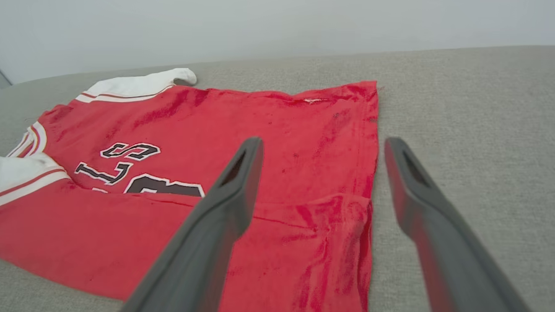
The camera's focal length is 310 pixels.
**Question:** depth check: the spot at pixel [476, 260] vs the spot at pixel [41, 81], which is farther
**Answer:** spot at pixel [41, 81]

**Question:** Would you say the spot at pixel [290, 109] lies more than 42 cm from where the camera is? Write 1 for yes and 0 for no.
**Answer:** 0

**Question:** How far back from the lens is the spot at pixel [466, 116]? Use centimetres.
**Answer:** 27.6

**Question:** Is the spot at pixel [243, 15] nearer than 39 cm to the camera or not? Write 1 for yes and 0 for no.
**Answer:** 0

**Question:** Which of these two is further from the camera: the spot at pixel [158, 121], the spot at pixel [218, 227]?
**Answer:** spot at pixel [158, 121]

